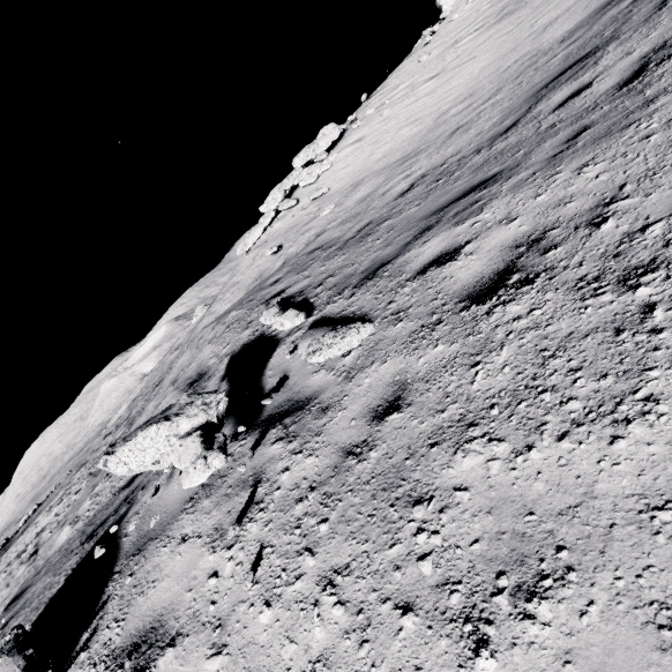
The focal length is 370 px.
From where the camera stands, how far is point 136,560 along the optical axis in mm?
3324

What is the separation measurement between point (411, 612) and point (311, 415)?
1.89 metres

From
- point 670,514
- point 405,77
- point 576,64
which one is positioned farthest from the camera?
point 405,77

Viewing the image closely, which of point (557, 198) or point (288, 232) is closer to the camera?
point (557, 198)

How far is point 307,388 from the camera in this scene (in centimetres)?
377

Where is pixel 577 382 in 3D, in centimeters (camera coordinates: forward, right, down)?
(195, 128, 25)

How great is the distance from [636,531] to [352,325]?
2.92 m

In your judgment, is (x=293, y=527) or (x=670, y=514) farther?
(x=293, y=527)

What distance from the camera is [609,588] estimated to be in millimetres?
1280

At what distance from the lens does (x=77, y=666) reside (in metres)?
2.72

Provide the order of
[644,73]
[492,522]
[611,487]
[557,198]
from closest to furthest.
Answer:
1. [611,487]
2. [492,522]
3. [557,198]
4. [644,73]

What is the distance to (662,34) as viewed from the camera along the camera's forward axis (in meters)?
5.06

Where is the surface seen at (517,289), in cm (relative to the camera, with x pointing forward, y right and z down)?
(286, 140, -36)

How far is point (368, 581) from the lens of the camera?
1836mm

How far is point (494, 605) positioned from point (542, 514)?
419 millimetres

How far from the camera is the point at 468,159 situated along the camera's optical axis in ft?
23.2

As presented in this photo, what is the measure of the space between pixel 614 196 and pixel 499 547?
285cm

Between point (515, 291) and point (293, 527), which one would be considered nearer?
point (293, 527)

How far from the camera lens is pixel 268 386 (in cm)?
442

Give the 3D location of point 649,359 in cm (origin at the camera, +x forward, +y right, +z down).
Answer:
(180, 153, 12)

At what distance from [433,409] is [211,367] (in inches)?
215

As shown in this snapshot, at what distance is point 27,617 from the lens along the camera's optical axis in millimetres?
4022

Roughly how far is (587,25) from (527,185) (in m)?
8.24
